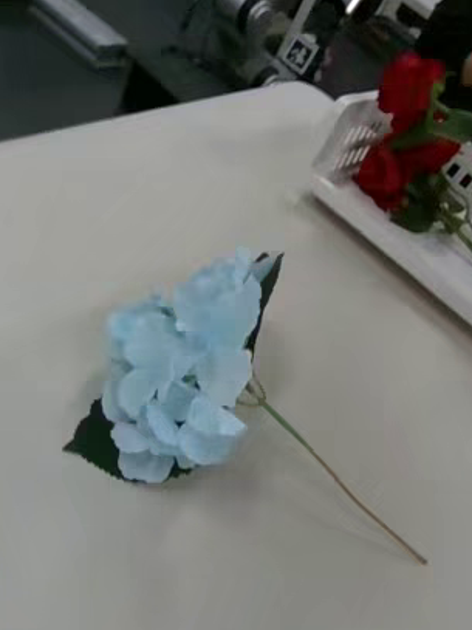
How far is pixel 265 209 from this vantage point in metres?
0.714

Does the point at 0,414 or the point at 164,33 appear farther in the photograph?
the point at 164,33

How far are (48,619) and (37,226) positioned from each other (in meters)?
0.324

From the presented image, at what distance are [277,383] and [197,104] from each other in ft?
1.562

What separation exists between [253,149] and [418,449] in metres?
0.461

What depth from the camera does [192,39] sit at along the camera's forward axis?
10.533 ft

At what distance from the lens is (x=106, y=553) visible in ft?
1.111

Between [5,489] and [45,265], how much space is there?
0.666 feet

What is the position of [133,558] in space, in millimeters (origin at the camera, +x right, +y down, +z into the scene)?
(-60, 142, 343)

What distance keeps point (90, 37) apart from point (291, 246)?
2.178 m

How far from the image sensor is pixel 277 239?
26.81 inches

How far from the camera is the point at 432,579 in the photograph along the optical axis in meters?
0.427

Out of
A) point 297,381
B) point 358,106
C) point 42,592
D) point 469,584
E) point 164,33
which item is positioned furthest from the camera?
point 164,33

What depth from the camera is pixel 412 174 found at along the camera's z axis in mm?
838

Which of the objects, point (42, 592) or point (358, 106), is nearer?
point (42, 592)

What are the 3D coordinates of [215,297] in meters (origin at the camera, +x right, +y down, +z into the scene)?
(-0.012, -0.010, 0.375)

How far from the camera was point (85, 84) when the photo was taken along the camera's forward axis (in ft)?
7.983

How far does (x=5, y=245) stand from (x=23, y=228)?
29 millimetres

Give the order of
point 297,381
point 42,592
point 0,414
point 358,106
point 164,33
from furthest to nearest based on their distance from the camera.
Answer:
point 164,33 → point 358,106 → point 297,381 → point 0,414 → point 42,592

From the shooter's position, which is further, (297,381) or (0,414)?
(297,381)

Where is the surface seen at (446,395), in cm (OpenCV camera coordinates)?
(21.5, 8.3, 61.0)

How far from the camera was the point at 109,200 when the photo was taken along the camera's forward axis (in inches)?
23.31

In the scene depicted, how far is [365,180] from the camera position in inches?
32.68
